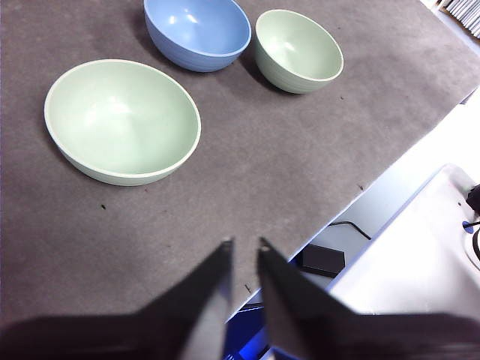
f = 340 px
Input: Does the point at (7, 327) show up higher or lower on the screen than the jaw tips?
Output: Lower
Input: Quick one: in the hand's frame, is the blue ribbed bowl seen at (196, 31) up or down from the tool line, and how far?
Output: Up: 101 mm
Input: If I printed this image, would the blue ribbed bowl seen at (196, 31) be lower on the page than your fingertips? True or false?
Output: False
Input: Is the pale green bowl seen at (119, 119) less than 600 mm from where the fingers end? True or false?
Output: True
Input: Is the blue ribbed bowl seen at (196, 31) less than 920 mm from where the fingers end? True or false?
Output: True
